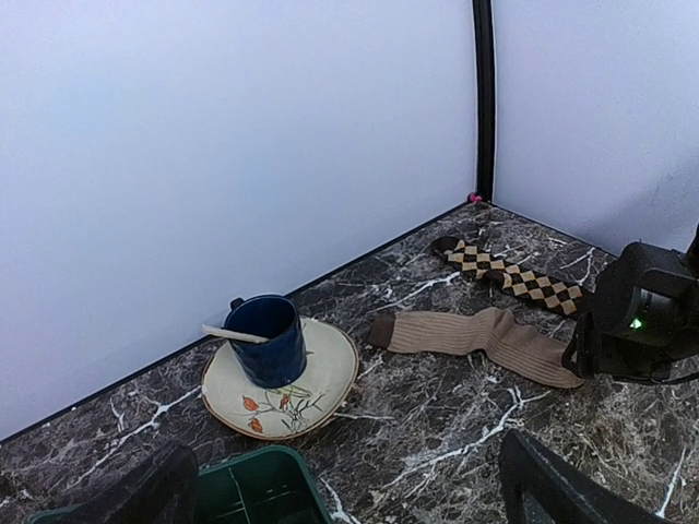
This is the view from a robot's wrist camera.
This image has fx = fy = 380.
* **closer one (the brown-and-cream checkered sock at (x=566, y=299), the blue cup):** the blue cup
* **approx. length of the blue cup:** 11.5 cm
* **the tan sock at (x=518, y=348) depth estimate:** 44.9 cm
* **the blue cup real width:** 7.9 cm
